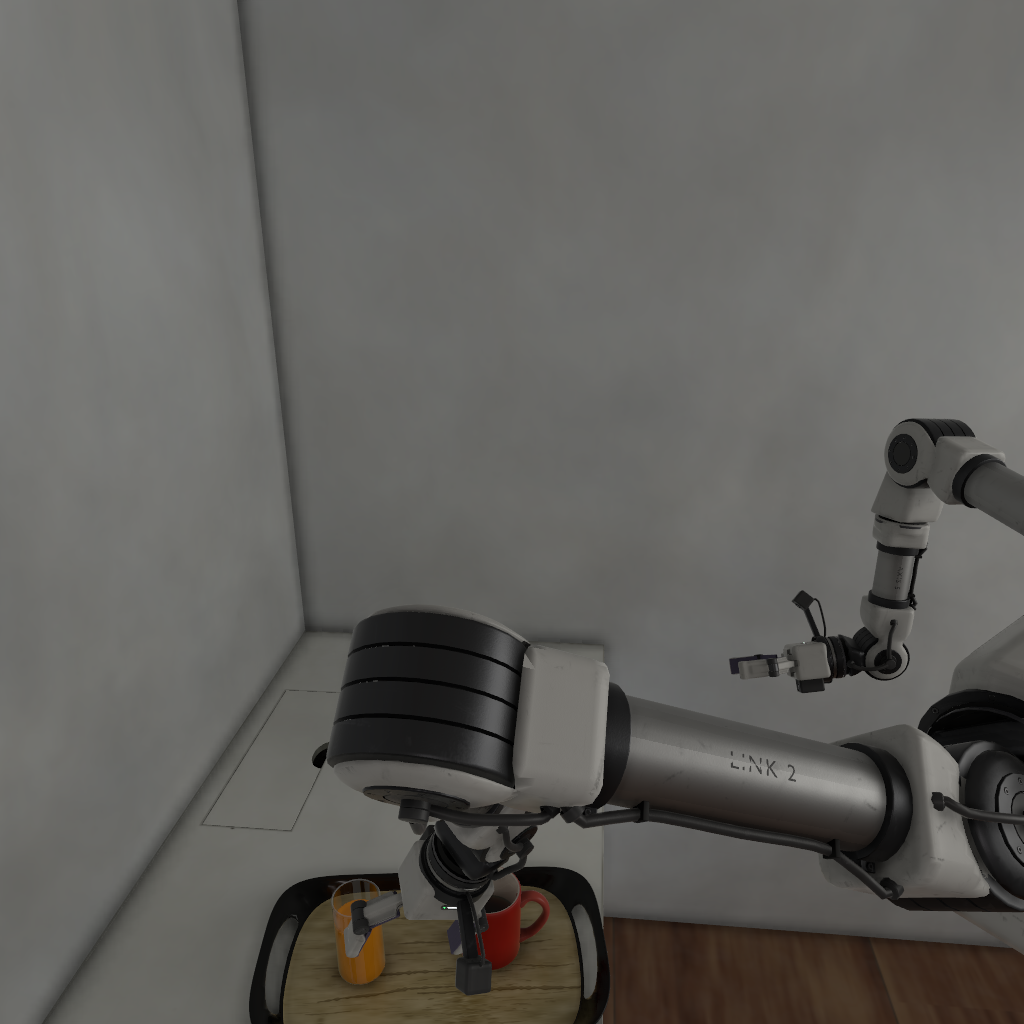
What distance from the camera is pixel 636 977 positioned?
6.264 ft

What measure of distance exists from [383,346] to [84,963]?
107.9 cm

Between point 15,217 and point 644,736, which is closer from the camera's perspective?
point 644,736

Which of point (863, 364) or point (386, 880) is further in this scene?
point (863, 364)

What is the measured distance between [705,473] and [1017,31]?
85.5 cm

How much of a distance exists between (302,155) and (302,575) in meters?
0.831

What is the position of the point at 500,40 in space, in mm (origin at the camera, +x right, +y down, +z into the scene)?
(-19, -782, 1404)

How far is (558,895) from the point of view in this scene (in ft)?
3.784

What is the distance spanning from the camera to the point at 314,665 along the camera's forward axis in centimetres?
172.2

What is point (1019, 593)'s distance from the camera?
65.33 inches

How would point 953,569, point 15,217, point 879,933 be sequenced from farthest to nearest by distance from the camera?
point 879,933
point 953,569
point 15,217

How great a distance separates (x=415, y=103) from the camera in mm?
1452

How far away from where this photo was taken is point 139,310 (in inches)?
45.35

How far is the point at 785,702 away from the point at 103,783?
1316mm

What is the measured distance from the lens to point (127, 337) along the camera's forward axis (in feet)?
3.690

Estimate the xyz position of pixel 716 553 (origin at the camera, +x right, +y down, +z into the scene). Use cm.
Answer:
(40.9, 8.3, 169.4)

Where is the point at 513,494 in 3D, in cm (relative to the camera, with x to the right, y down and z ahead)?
(0.3, -3.5, 169.3)

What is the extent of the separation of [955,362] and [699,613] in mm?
668

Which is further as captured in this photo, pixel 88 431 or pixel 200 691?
pixel 200 691

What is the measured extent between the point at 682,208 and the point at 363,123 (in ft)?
1.882

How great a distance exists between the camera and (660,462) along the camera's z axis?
5.373 ft

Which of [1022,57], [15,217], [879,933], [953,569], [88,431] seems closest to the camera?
[15,217]

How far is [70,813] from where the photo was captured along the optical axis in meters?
1.033
